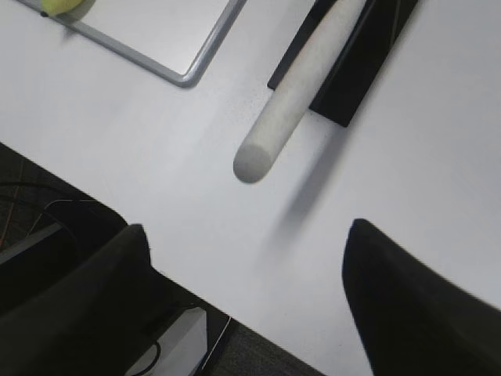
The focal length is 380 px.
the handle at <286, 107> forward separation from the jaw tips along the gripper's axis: 79 millimetres
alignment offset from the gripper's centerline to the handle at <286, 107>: 20 millimetres to the right / 26 millimetres up
